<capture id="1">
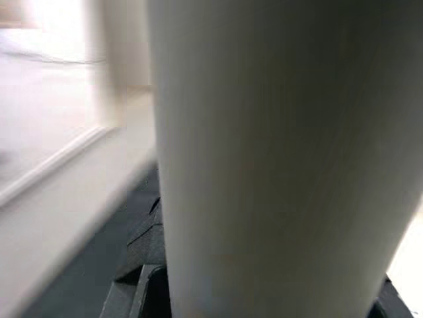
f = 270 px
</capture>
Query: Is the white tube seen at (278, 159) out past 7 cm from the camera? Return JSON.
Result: {"estimate": false}
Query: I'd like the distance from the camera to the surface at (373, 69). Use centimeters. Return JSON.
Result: {"estimate_cm": 4.5}
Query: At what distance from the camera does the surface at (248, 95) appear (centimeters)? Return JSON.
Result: {"estimate_cm": 4.6}
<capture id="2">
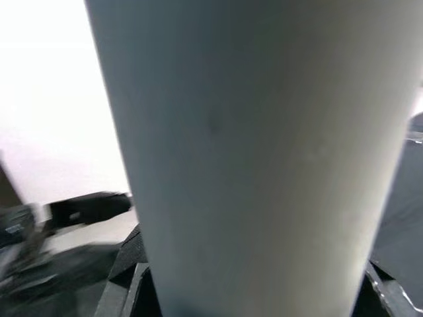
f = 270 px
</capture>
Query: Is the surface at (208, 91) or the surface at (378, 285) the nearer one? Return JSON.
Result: {"estimate": "surface at (208, 91)"}
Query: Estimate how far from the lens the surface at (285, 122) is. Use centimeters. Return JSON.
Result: {"estimate_cm": 4.4}
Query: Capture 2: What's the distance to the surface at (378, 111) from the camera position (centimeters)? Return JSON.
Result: {"estimate_cm": 4.6}
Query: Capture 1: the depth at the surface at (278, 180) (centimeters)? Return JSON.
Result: {"estimate_cm": 5.0}
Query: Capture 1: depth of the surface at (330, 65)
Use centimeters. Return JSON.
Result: {"estimate_cm": 4.4}
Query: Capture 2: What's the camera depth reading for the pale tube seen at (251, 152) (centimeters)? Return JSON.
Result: {"estimate_cm": 4.6}
